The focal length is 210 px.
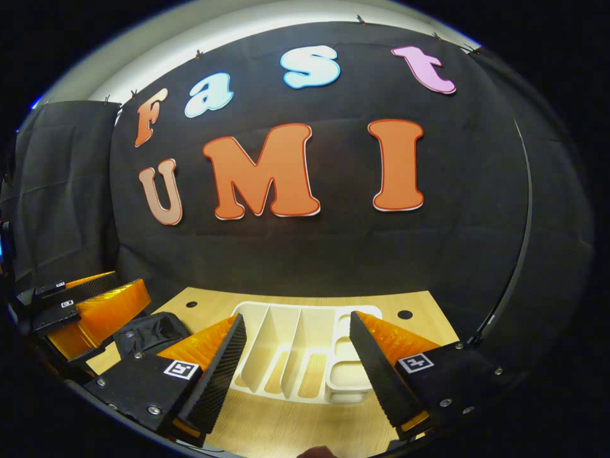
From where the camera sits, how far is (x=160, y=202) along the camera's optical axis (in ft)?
2.36

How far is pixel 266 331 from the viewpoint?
1.410ft

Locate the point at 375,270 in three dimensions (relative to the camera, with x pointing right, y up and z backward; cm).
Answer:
(23.7, -15.5, -64.2)

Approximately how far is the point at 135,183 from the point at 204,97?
1.938 ft

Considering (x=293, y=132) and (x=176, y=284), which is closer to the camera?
(x=293, y=132)

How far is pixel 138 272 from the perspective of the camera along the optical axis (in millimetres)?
964

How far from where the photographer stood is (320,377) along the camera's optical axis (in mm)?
361

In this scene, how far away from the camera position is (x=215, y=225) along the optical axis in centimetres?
69.1

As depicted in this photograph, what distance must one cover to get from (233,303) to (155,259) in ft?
1.80

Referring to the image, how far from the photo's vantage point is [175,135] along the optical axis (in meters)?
0.58

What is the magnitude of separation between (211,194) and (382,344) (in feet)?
2.27

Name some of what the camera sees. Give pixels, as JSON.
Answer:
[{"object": "table", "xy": [294, 420]}, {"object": "schoolbag", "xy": [151, 331]}]

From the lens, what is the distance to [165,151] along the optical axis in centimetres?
61.3

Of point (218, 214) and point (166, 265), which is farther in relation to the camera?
point (166, 265)

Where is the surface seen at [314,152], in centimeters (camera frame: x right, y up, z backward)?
(2.8, 23.4, -52.1)

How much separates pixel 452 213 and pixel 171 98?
112.2 centimetres

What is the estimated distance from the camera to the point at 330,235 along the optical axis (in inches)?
24.31

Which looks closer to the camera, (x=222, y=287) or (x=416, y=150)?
(x=416, y=150)
